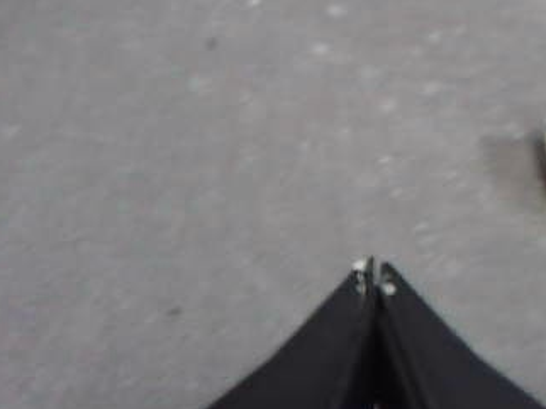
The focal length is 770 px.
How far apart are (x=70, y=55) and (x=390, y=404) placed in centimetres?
42.9

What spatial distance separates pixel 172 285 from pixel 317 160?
0.415ft

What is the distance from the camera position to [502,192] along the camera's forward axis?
433 mm

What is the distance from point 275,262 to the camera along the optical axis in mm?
365

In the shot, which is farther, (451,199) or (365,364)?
(451,199)

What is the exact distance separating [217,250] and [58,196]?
0.271 ft

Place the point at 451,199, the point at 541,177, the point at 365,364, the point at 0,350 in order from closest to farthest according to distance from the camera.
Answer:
the point at 365,364, the point at 0,350, the point at 451,199, the point at 541,177

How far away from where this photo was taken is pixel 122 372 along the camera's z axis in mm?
310

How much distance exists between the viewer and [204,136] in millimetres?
440

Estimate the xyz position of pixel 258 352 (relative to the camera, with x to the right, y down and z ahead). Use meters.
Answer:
(-0.005, 0.060, 0.323)

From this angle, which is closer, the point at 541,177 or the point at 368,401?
the point at 368,401

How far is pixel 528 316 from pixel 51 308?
8.22 inches

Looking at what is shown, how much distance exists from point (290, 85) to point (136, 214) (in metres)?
0.161

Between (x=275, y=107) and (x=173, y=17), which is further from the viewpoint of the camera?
(x=173, y=17)

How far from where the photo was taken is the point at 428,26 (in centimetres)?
60.0

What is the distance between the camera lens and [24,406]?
11.61 inches

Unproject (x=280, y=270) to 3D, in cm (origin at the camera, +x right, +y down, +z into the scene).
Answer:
(0.4, 3.0, 36.1)

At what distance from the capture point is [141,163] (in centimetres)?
41.4

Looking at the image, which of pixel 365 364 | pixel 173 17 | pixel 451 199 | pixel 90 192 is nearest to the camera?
pixel 365 364

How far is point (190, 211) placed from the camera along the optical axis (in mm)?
388

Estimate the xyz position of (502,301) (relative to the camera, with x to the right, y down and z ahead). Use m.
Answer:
(0.109, 0.047, 0.362)

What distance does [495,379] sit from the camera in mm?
91

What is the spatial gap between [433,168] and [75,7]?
0.276m
